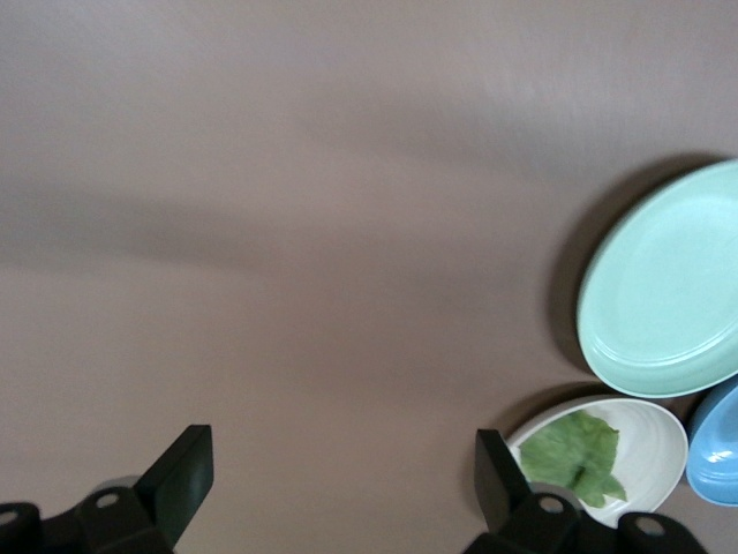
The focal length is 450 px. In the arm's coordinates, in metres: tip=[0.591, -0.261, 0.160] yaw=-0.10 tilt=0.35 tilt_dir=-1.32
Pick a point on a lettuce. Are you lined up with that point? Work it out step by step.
Lettuce: at (570, 455)
Spot straight below the gripper: (327, 274)
Gap right in the image ≈ 0.205 m
Gap up in the image ≈ -0.183 m
Image right, in the arm's axes = (cos(yaw), sin(yaw)) = (cos(-0.10), sin(-0.10)) = (0.995, -0.100)
Image up, in the arm's axes = (-sin(yaw), cos(yaw)) = (0.100, 0.995)
Move = gap right * image right + gap up * image up = 0.205 * (0.995, -0.100) + (-0.183) * (0.100, 0.995) = (0.186, -0.203) m
Target = tip + move = (0.591, -0.261) + (0.186, -0.203) = (0.777, -0.464) m
Distance to move = sqrt(0.186^2 + (-0.203)^2) = 0.275 m
Lined up (within 0.02 m)? 0.275 >= 0.02, so no
